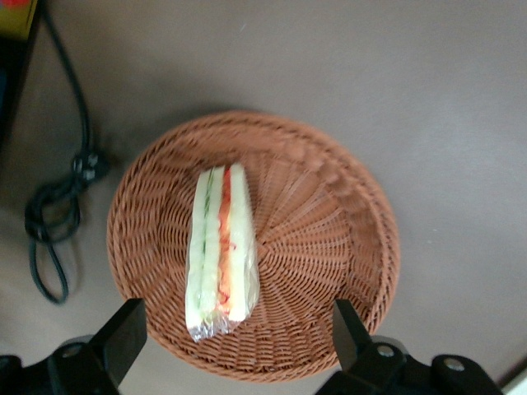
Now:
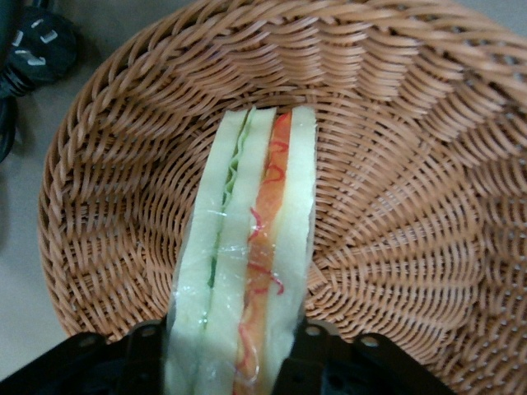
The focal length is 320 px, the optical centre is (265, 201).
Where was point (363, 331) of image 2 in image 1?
[297, 273]
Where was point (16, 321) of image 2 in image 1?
hidden
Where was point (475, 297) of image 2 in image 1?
[350, 238]
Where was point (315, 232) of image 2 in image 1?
[252, 223]
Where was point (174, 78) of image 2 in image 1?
[159, 168]
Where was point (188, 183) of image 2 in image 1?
[180, 217]
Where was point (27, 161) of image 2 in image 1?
[89, 228]
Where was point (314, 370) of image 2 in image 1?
on the gripper
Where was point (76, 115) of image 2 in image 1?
[119, 197]
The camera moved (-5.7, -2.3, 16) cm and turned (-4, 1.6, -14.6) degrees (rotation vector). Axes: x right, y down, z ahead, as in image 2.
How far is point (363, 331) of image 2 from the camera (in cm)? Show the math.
In image 1: (297, 273)
Lens distortion: small
Without the rotation = (297, 273) rotated by (4, -1.6, 14.6) degrees = (272, 254)
Shift in x = 272 - 363 = -91 px
Pixels from centre = 272 - 265 = 7 px
Depth = (focal length * move right - pixels from centre * move ahead) / shift = (320 * (-5.7) - 7 * 16) / (-91) = (-1824 - 112) / (-91) = -1936 / (-91) = 21.3 cm
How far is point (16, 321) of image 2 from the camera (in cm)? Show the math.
In image 1: hidden, so can't triangulate
Depth: about 28.9 cm
